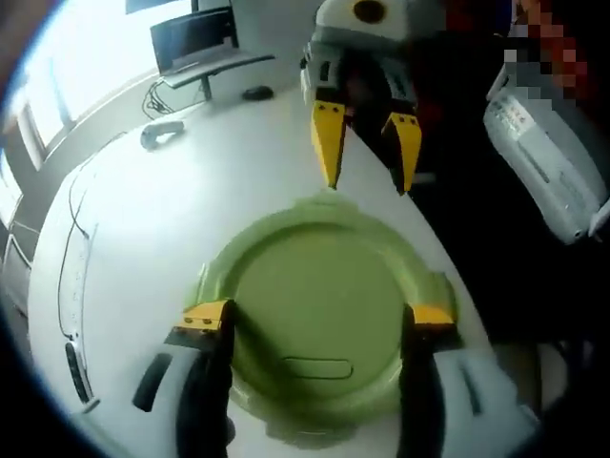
Q: How do the spot at (x=398, y=103) and the mouse seen at (x=255, y=93) compare, which is closer to the camera?
(1) the mouse seen at (x=255, y=93) (2) the spot at (x=398, y=103)
A: 2
Q: The white table seen at (x=143, y=239) or the spot at (x=239, y=302): which one is nearer the camera?
(1) the spot at (x=239, y=302) (2) the white table seen at (x=143, y=239)
A: 1
Q: Tell me which of the spot at (x=335, y=306) and the spot at (x=409, y=224) sits nearer to the lens.
(1) the spot at (x=409, y=224) (2) the spot at (x=335, y=306)
A: 2
Q: How far is the spot at (x=265, y=72) from me, looking through this camera?
(1) 289.2 centimetres (2) 84.7 centimetres (3) 127.5 centimetres (4) 192.0 centimetres
A: 2
